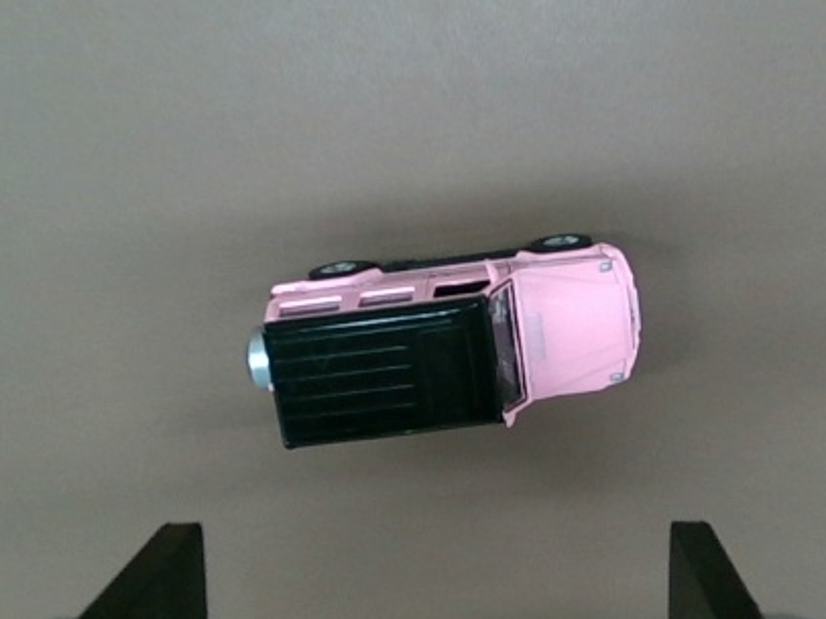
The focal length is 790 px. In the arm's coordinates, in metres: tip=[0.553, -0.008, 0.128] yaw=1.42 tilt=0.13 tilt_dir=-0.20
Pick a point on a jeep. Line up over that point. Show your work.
Jeep: pixel (452, 345)
Where the gripper would land: (457, 372)
Error right in the picture ≈ -0.001 m
Error up in the picture ≈ 0.009 m
Picture right, in the arm's axes = (cos(yaw), sin(yaw)) = (cos(1.42), sin(1.42)) = (0.150, 0.989)
Picture up, in the arm's axes = (-sin(yaw), cos(yaw)) = (-0.989, 0.150)
Move = error right * picture right + error up * picture up = -0.001 * (0.150, 0.989) + 0.009 * (-0.989, 0.150) = (-0.009, 0.000) m
Goal = tip + move = (0.553, -0.008) + (-0.009, 0.000) = (0.544, -0.008) m
Distance to move = sqrt((-0.009)^2 + 0.000^2) = 0.009 m
Already lined up (within 0.02 m)? 0.009 < 0.02, so yes
